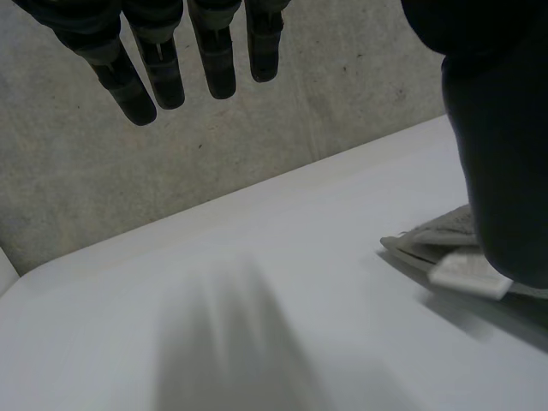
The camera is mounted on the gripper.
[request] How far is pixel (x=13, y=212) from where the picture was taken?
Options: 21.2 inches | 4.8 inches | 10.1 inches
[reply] 21.2 inches
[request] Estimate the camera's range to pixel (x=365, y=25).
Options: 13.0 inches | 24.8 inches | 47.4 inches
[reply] 24.8 inches
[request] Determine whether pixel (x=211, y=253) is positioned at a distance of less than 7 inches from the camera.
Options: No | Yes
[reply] No
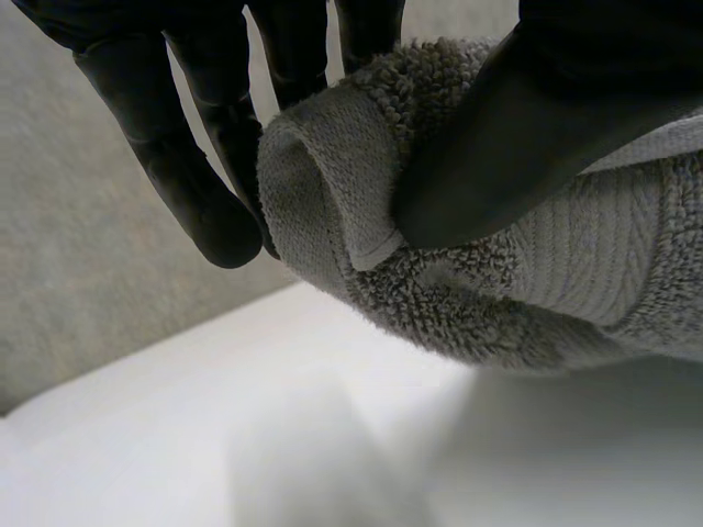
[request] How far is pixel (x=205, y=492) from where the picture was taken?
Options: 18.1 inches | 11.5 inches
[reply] 11.5 inches
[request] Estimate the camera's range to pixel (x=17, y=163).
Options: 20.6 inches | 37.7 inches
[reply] 20.6 inches
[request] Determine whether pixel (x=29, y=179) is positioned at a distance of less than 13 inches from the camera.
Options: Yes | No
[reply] No
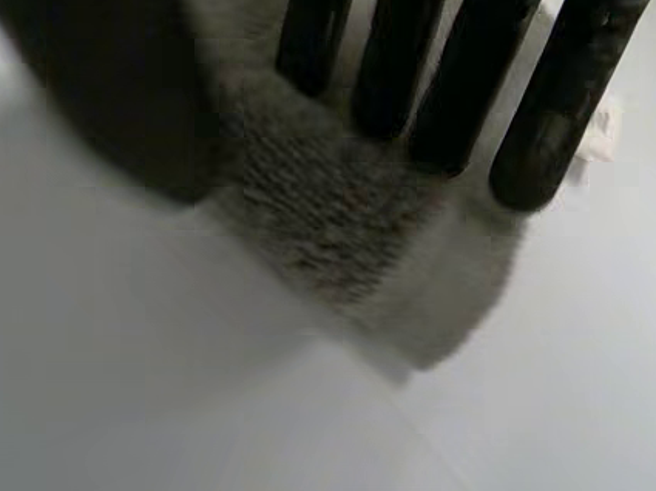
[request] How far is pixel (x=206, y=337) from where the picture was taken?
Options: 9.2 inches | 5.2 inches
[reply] 5.2 inches
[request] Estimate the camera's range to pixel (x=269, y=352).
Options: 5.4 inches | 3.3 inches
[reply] 5.4 inches
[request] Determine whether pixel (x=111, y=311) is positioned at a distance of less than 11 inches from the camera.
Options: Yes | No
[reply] Yes
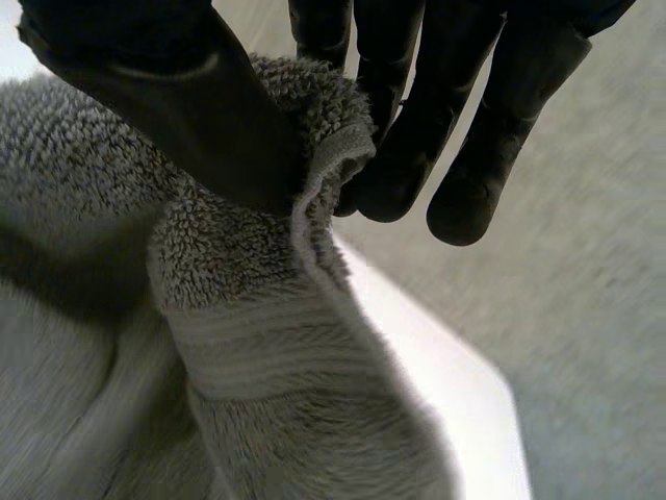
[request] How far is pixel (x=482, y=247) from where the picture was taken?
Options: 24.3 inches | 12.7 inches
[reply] 24.3 inches
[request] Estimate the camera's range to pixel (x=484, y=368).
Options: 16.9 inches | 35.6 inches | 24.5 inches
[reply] 24.5 inches
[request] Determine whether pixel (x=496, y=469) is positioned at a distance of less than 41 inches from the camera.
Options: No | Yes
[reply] Yes
